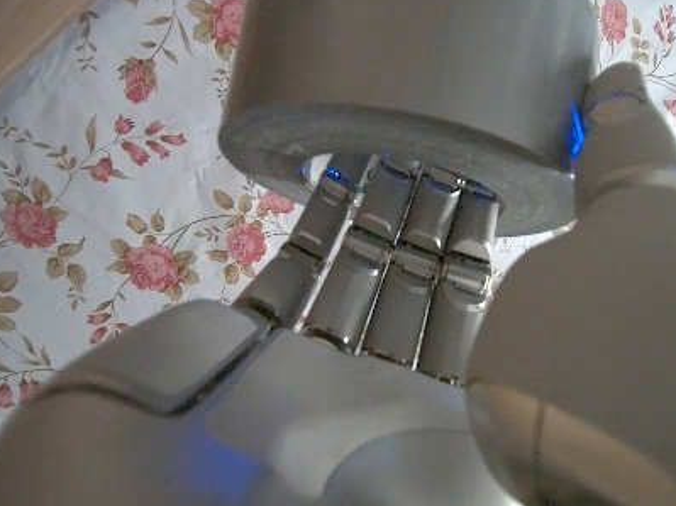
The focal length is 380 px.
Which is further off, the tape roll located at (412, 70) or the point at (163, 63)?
point at (163, 63)
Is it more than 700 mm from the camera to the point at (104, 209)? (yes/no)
No
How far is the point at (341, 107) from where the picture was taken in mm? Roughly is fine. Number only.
87
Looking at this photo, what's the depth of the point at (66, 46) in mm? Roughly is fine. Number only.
451
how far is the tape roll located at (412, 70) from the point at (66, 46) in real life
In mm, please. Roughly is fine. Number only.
496
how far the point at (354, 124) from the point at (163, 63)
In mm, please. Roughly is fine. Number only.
455
